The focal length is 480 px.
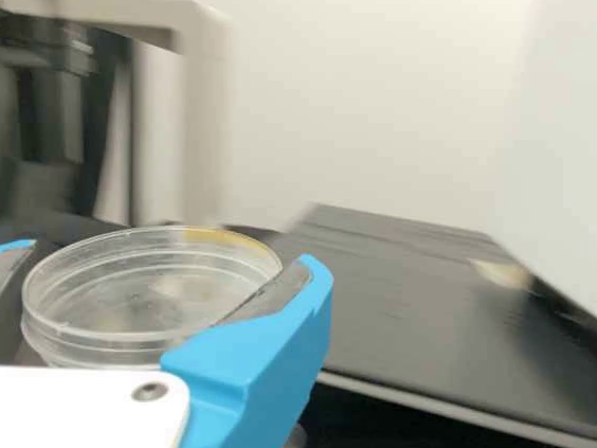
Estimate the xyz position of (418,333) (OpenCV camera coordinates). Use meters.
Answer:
(0.100, 0.091, 0.397)

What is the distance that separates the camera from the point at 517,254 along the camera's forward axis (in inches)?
19.77

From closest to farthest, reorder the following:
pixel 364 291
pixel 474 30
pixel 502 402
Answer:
pixel 502 402
pixel 364 291
pixel 474 30

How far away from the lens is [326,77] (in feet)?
3.287

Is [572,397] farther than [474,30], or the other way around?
[474,30]

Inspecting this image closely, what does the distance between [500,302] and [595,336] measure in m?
0.087

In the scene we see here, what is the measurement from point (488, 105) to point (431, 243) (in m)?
0.406

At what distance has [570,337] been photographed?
0.427 meters

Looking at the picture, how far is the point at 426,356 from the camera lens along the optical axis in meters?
0.360

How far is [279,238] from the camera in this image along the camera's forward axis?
61.2 centimetres

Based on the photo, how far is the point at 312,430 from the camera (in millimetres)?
330

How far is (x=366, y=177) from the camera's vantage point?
3.390 ft

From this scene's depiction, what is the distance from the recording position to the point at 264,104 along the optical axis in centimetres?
104.4

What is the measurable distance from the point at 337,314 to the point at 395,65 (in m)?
0.701

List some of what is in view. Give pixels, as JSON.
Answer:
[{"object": "dish", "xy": [137, 300]}]

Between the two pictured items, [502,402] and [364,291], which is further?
[364,291]

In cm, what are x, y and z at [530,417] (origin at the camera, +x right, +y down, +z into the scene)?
(14.7, 12.2, 30.2)

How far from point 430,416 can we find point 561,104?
12.36 inches
